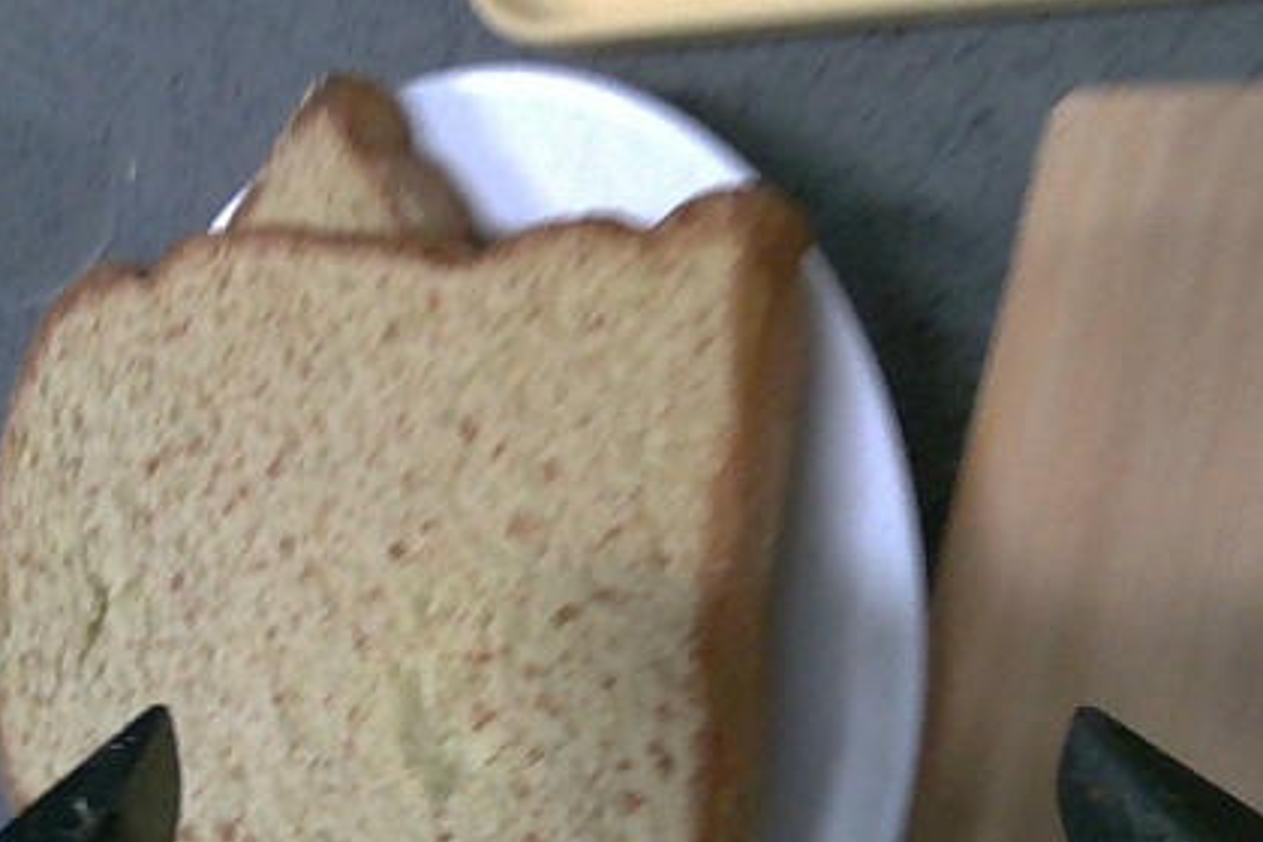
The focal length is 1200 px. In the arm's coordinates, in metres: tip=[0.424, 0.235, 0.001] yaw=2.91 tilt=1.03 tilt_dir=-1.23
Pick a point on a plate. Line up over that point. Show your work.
Plate: at (858, 551)
Going straight down, the gripper lands at: (888, 768)
Offset right in the image ≈ -0.001 m
Offset up in the image ≈ 0.025 m
Image right, in the arm's axes = (cos(yaw), sin(yaw)) = (cos(2.91), sin(2.91)) = (-0.973, 0.230)
Image up, in the arm's axes = (-sin(yaw), cos(yaw)) = (-0.230, -0.973)
Move = offset right * image right + offset up * image up = -0.001 * (-0.973, 0.230) + 0.025 * (-0.230, -0.973) = (-0.005, -0.025) m
New position = tip + move = (0.424, 0.235) + (-0.005, -0.025) = (0.419, 0.210) m
Length of the move = sqrt((-0.005)^2 + (-0.025)^2) = 0.025 m
Lined up to begin with (within 0.02 m)? 0.025 >= 0.02, so no
